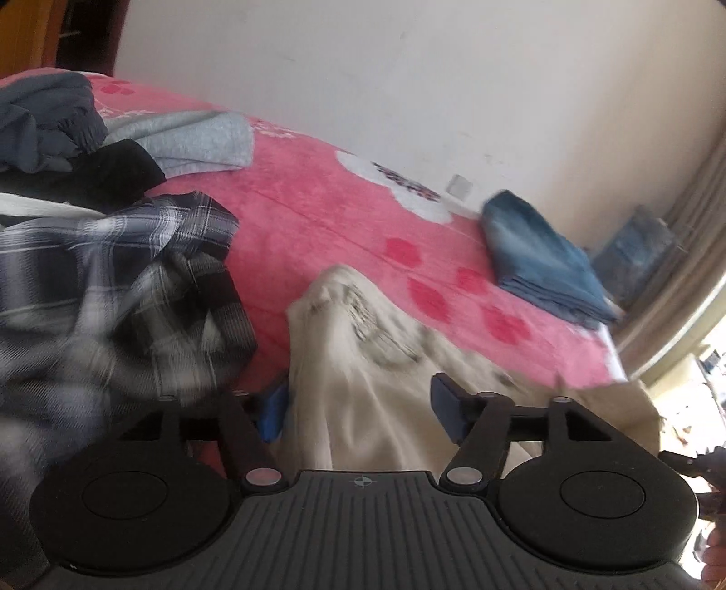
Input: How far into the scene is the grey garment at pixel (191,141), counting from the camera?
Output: 27.4 cm
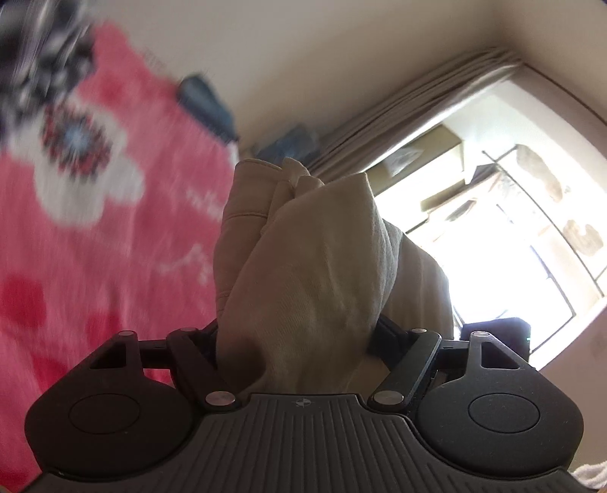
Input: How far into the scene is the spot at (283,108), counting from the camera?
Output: 158.3 cm
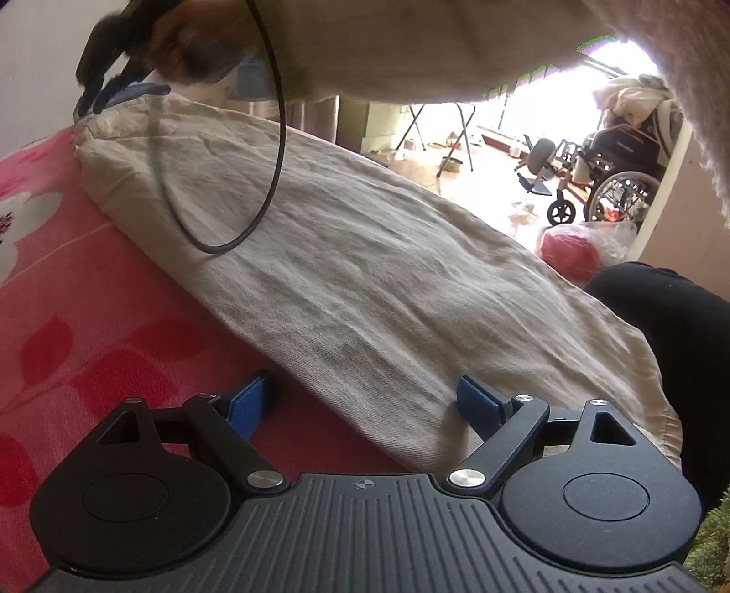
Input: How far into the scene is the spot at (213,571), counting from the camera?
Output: 3.5 cm
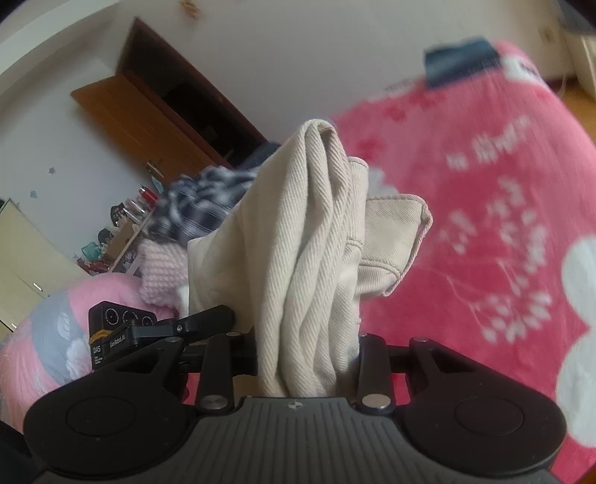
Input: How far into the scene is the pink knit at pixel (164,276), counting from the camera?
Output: 47.7 cm
